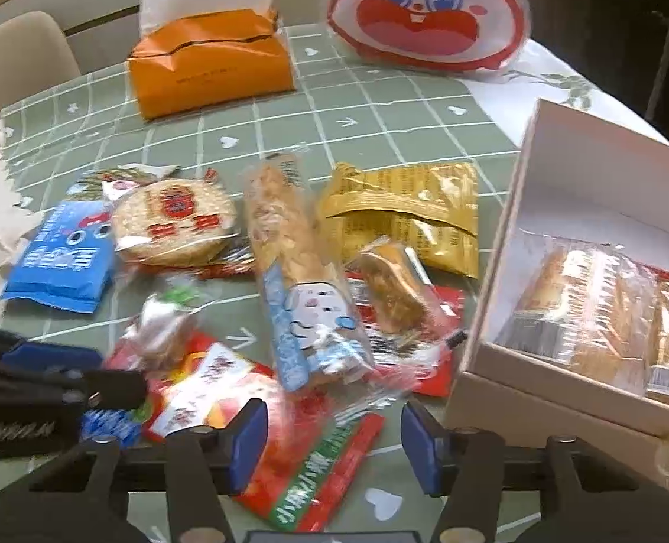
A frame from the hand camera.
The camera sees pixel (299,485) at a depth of 16 cm.
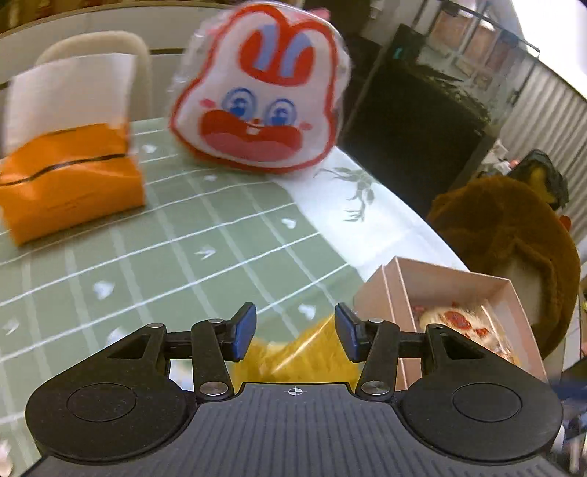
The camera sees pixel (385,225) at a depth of 35 cm.
